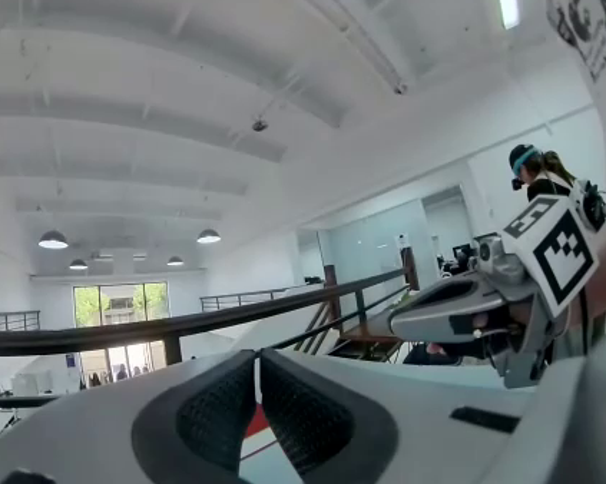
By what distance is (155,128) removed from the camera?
2.762 m

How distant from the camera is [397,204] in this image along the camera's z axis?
525.6cm

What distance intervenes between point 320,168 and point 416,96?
2170 millimetres

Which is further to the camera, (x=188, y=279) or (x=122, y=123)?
(x=188, y=279)

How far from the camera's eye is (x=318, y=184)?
4.416 metres

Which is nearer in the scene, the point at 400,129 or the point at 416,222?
the point at 400,129

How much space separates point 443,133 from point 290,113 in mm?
2506

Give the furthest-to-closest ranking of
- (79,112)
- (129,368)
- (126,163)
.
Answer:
(129,368) > (126,163) > (79,112)

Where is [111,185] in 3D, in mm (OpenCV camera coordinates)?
(-3956, -1257, 3359)

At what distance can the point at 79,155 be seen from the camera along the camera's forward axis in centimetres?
247.9

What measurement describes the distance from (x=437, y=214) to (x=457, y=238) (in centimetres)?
72.0

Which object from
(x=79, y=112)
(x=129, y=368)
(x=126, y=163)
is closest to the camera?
(x=79, y=112)

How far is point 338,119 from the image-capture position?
3949 millimetres

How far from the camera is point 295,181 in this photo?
4746mm

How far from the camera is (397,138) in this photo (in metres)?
3.365

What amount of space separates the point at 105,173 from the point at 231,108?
2853 millimetres

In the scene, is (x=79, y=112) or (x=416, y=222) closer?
(x=79, y=112)

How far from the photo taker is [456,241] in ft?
15.251

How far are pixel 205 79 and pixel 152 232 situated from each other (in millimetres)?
4780

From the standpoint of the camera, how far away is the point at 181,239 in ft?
20.033

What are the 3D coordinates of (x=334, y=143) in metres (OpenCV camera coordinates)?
(0.661, -1.920, 4.114)

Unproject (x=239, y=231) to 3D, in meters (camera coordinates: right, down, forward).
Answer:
(-1.773, -0.316, 5.925)

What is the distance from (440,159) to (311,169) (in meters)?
2.418
